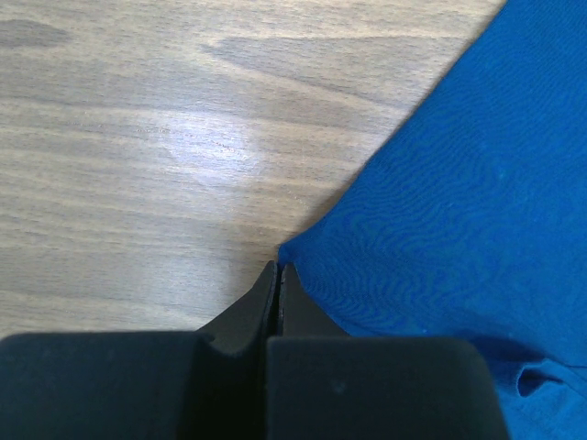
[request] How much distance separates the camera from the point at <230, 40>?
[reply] The camera is 5.2 inches from the point at <230, 40>.
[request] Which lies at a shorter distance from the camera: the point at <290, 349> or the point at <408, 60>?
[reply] The nearer one is the point at <290, 349>.
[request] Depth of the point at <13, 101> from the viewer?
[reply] It's 5.3 inches away.
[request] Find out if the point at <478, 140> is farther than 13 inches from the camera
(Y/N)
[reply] N
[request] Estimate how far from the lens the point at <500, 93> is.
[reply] The camera is 5.4 inches from the point at <500, 93>.
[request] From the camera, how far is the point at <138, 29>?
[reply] 5.1 inches from the camera.
